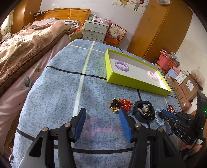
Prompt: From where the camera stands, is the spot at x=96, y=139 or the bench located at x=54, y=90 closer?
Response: the spot at x=96, y=139

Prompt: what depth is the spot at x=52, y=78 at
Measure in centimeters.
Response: about 14.5 centimeters

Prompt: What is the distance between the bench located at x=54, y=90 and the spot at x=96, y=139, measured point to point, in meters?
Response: about 0.115 meters

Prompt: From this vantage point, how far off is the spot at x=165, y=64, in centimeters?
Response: about 82.8 centimeters

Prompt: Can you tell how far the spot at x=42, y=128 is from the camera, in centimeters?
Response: about 6.1 centimeters

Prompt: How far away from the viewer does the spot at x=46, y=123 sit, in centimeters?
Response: about 9.4 centimeters

